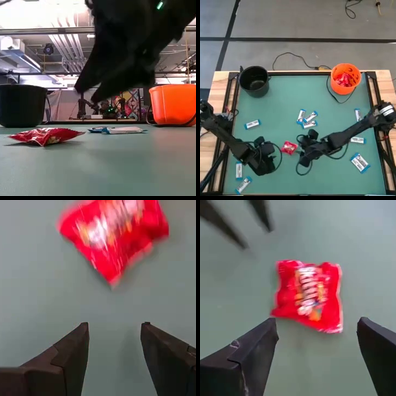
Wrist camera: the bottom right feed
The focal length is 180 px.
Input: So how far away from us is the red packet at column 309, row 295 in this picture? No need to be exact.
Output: 17 centimeters
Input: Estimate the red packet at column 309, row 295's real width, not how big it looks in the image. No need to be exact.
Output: 6 centimeters
